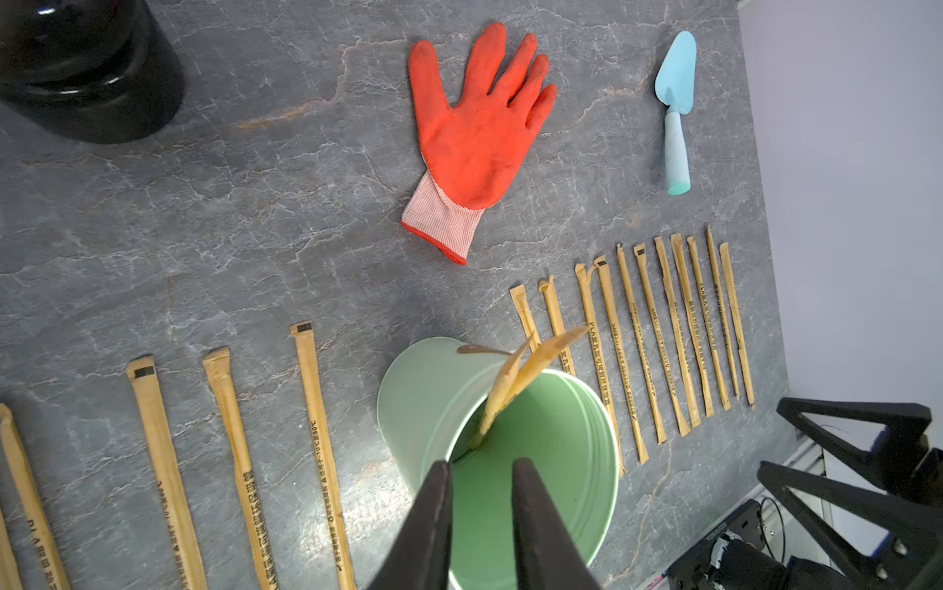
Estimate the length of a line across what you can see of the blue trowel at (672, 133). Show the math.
Real size: about 19.5 cm
Endpoints: (670, 194), (677, 35)
Apparent size = sqrt((677 - 670)^2 + (194 - 35)^2) = 159 px
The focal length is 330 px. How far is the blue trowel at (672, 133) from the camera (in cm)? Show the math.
Distance = focal length * real size / apparent size = 330 * 19.5 / 159 = 40.5 cm
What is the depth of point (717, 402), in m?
0.465
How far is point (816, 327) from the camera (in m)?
0.515
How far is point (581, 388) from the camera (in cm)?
17.5
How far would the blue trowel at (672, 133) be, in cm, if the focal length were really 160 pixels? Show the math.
Distance = focal length * real size / apparent size = 160 * 19.5 / 159 = 19.6 cm
